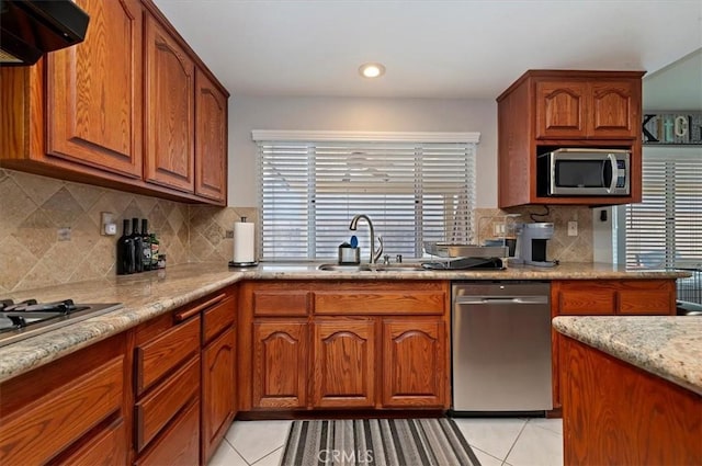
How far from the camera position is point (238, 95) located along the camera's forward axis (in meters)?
2.73

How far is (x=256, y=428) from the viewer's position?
2021mm

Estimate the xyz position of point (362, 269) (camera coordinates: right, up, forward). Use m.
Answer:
(0.08, -0.24, 2.30)

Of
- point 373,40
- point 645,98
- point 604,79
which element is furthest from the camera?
point 645,98

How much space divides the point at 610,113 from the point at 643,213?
1.28 m

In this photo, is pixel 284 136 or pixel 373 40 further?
pixel 284 136

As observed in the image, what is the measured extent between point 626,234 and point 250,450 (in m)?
3.34

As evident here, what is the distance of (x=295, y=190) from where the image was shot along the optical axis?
2.78 meters

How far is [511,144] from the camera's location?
102 inches

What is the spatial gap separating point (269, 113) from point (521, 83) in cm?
187

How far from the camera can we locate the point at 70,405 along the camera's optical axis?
31.2 inches

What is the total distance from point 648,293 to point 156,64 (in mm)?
3002

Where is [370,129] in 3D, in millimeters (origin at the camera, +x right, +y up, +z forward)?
(153, 820, 2766)

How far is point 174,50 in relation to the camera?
1870mm

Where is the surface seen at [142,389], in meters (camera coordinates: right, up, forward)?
(-0.64, -0.48, 1.06)

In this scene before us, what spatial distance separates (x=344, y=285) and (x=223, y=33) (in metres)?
1.56

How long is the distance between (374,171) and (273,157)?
32.0 inches

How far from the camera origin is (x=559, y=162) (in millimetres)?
2326

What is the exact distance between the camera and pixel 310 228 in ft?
9.15

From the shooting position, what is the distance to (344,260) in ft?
8.43

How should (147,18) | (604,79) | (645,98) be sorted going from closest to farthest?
(147,18)
(604,79)
(645,98)

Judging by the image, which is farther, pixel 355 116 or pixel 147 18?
pixel 355 116
